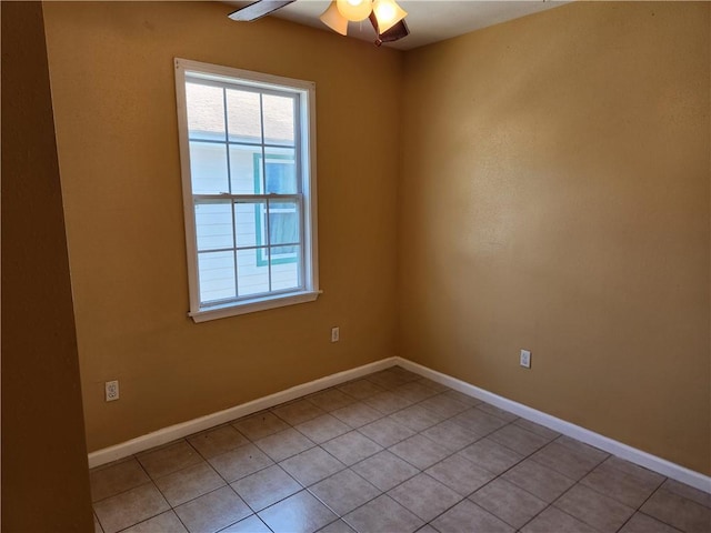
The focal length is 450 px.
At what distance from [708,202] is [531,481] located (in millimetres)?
1585

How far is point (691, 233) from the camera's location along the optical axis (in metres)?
2.17

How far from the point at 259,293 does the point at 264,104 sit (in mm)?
1204

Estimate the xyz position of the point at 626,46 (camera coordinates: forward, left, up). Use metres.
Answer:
(2.29, -1.36, 1.11)

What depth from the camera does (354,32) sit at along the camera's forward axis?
2986 mm

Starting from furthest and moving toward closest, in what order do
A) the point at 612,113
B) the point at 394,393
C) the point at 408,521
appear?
the point at 394,393, the point at 612,113, the point at 408,521

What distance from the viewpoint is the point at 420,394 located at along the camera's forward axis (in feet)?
10.8

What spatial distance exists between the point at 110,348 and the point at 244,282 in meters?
0.84

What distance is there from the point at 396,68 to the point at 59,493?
3.36 m

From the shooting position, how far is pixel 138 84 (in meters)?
2.32

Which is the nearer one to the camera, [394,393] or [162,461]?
[162,461]

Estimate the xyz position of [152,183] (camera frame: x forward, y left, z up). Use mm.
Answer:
(2426, 1082, 442)

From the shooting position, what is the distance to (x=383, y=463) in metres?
2.45

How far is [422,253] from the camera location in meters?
3.50

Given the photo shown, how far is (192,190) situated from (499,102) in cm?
195

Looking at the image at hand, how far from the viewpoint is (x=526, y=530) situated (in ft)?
6.46

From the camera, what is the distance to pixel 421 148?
3381 millimetres

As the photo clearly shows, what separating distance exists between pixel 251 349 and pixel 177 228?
0.91 metres

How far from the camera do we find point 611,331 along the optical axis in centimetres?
251

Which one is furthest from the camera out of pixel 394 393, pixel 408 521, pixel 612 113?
pixel 394 393

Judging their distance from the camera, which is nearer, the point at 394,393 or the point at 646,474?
the point at 646,474

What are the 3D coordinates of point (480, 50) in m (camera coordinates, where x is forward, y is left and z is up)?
(2.93, -0.80, 1.39)

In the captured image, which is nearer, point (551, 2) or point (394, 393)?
point (551, 2)
